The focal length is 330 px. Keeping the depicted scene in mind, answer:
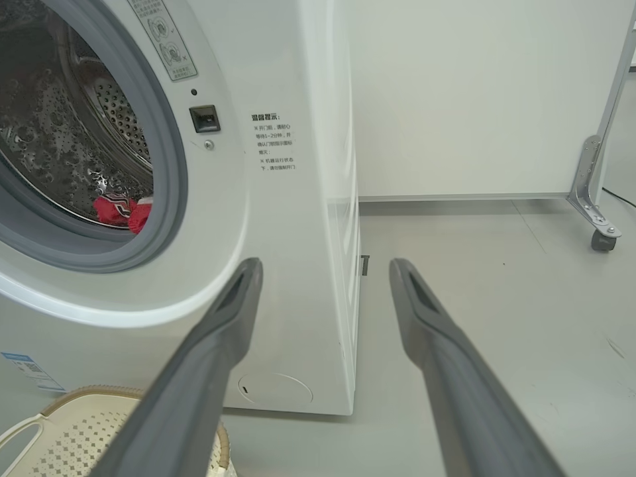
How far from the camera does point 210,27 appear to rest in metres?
0.221

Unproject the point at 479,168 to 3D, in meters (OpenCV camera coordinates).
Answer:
(0.411, -0.179, 0.855)

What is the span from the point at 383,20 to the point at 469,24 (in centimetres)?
17.2

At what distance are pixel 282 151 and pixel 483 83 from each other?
67.3 cm

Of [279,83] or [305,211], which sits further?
[305,211]

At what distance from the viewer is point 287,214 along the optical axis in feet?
0.959

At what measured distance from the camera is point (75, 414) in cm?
41.8

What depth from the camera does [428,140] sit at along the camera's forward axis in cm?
83.0

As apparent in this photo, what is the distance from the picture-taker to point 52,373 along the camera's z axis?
50.5 cm

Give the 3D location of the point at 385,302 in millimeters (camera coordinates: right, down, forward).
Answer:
(145, 137, 701)

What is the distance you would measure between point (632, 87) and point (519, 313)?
6.856ft

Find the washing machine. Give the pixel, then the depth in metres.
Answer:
(287, 199), 0.284 metres

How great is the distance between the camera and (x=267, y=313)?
0.367 m

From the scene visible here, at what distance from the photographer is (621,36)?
652 millimetres

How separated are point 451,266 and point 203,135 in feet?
2.199

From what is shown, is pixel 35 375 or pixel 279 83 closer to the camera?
pixel 279 83

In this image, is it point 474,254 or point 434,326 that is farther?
point 474,254

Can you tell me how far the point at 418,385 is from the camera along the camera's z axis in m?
0.532
